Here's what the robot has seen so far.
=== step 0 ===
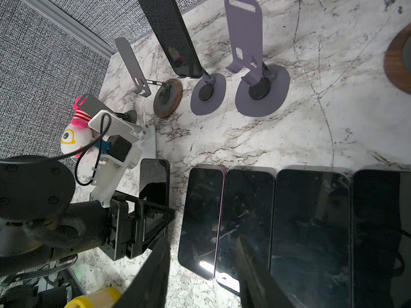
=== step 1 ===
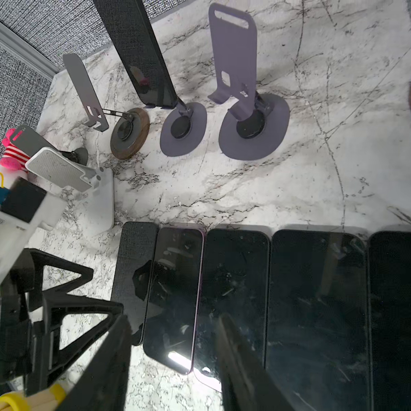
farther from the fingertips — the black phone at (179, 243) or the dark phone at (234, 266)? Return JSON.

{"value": "black phone"}

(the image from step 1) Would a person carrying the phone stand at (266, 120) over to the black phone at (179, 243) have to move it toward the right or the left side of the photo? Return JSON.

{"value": "left"}

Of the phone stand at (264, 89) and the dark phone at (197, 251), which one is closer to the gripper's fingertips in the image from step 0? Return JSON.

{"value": "dark phone"}

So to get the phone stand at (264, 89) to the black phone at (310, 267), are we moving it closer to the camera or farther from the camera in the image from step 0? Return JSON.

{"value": "closer"}

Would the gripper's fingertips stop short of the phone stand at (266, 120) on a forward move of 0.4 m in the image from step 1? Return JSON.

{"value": false}

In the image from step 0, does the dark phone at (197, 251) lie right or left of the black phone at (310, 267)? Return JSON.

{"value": "left"}

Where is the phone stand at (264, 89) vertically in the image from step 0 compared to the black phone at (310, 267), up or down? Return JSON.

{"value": "up"}

